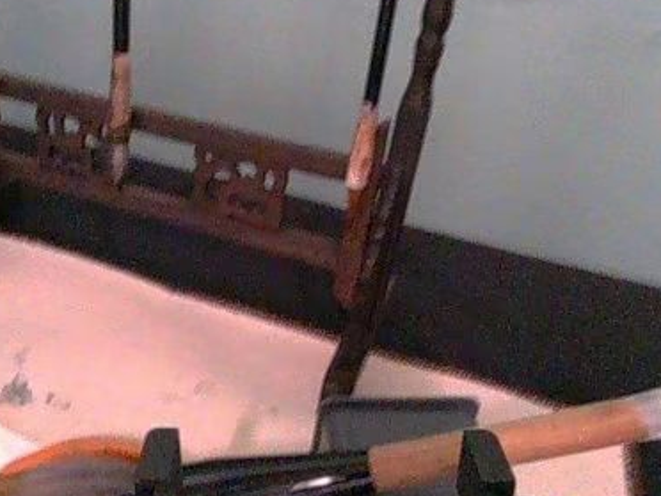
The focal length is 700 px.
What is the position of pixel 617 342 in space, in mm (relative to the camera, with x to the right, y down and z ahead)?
(165, 54, 415)

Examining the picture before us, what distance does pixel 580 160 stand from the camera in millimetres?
457

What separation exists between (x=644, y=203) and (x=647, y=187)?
1.1cm

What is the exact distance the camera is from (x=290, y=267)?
1.401 feet

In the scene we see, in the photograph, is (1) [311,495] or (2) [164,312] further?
(2) [164,312]

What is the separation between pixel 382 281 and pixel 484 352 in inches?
3.54

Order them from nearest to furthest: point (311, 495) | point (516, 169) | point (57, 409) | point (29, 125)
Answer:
point (311, 495), point (57, 409), point (516, 169), point (29, 125)

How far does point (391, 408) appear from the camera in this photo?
27.2 centimetres

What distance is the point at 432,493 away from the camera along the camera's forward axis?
245 millimetres

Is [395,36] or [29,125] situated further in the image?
[29,125]

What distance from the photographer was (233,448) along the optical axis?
30.3 centimetres

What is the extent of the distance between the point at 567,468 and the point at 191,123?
0.234m

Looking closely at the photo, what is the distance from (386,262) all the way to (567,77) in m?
0.195

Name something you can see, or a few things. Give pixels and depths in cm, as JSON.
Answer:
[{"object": "brush", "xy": [438, 450], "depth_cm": 22.6}]

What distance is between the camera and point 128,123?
0.334 metres

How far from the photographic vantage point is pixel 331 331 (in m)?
0.380

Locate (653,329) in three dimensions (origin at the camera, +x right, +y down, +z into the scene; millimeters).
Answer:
(193, 49, 431)

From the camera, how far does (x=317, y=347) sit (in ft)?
1.207
